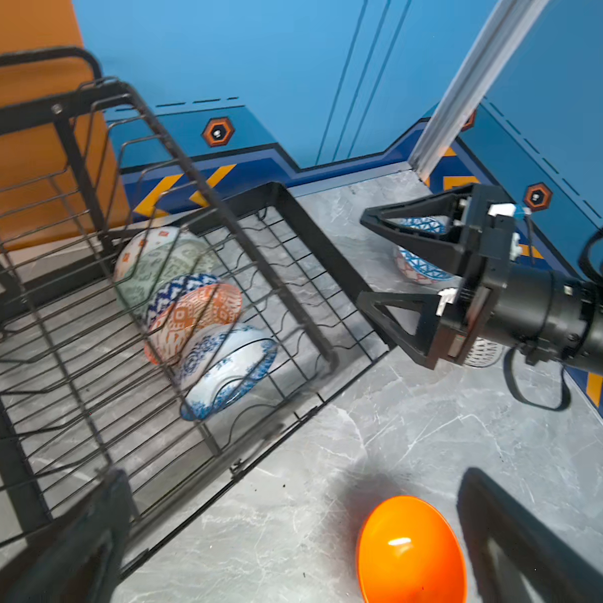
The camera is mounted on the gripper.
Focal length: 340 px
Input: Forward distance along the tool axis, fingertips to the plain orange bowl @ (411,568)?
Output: Something like 5 in.
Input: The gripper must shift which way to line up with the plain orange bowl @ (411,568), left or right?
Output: Should be right.
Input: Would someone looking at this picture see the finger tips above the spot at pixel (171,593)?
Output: Yes.
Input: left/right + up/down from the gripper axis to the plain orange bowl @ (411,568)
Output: Move 5 in to the right and 12 in down.
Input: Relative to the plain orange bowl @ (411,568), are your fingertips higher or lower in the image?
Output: The fingertips are higher in the image.
